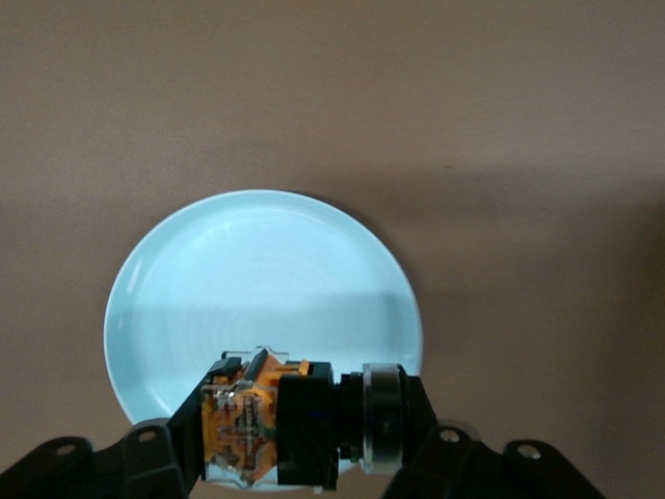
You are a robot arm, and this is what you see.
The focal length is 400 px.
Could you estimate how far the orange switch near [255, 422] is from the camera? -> 12.2 cm
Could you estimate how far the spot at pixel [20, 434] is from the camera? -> 25.9 cm
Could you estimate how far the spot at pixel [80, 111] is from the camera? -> 22.8 cm
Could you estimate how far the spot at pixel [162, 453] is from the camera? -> 10.2 cm
